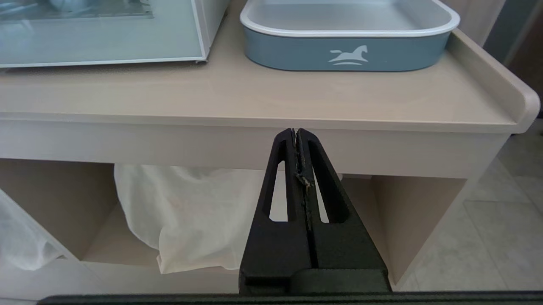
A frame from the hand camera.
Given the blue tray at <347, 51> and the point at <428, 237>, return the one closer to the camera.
The blue tray at <347, 51>

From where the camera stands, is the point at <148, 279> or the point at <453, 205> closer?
The point at <453, 205>

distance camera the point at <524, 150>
About 1.478 meters

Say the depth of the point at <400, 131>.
About 0.342 meters

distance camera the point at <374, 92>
About 0.375 meters

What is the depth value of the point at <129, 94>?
About 0.392 meters

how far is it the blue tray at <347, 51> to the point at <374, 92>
About 0.076 meters

